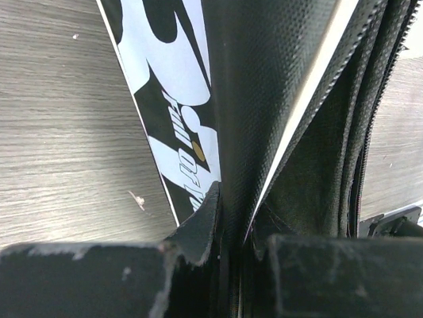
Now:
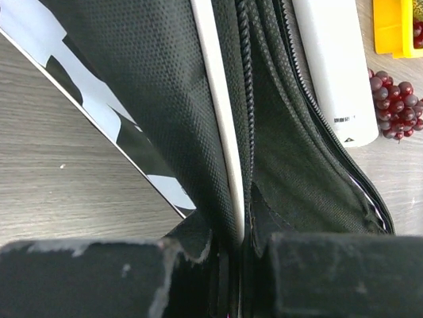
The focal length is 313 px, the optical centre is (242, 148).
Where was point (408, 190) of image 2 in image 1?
out of view
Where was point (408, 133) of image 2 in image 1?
out of view
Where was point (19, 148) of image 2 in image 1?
[23, 6]
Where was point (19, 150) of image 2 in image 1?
[24, 9]
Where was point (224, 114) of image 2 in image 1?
moved
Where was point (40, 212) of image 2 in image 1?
[54, 87]
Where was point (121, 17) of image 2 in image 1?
moved
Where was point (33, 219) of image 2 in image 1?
[47, 94]
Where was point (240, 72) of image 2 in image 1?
moved
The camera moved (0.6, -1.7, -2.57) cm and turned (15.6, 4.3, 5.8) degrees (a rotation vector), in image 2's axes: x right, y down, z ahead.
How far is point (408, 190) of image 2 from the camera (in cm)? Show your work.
Match in image 1: out of view, so can't triangulate
Depth by eye ≈ 66.4 cm
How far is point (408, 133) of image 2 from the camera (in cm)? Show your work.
Match in image 1: out of view, so can't triangulate
Depth by eye ≈ 54.6 cm
